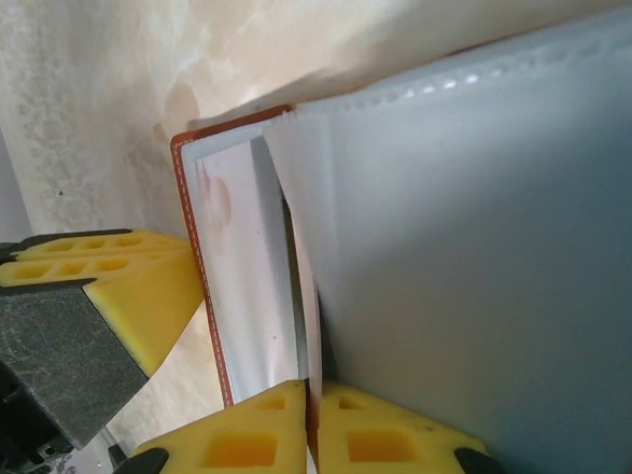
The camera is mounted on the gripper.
**how much up/down does the arm need to go, in the gripper frame, to face the thin pale credit card at x=309, y=275 straight on
(in meters) Format: JSON Count down as positive.**
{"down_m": -0.025}

**How far is the thin pale credit card at x=309, y=275 displaced sideways from the gripper fingers? (in meters) Format: JSON Use signs: + is right.**
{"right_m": -0.001}

**Along the approach direction, how far must the gripper still advance to reach the thin pale credit card at x=309, y=275? (in meters) Format: JSON**
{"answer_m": 0.013}

